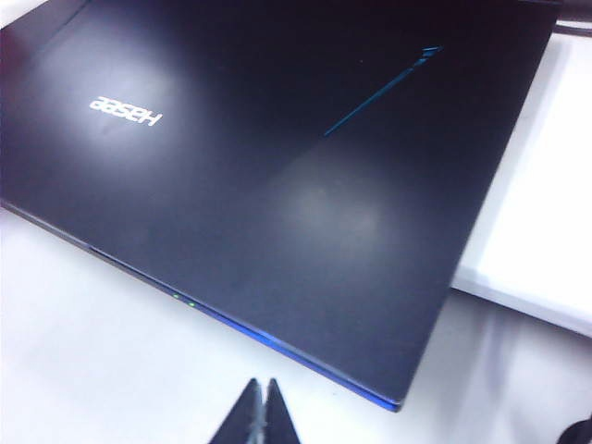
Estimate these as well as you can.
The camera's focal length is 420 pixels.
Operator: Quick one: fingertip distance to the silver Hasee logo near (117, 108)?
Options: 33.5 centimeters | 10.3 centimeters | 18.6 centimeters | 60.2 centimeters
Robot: 18.6 centimeters
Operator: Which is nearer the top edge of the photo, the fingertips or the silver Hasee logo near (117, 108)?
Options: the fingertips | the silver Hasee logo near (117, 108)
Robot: the silver Hasee logo near (117, 108)
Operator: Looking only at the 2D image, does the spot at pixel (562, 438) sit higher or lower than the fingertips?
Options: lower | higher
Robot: lower
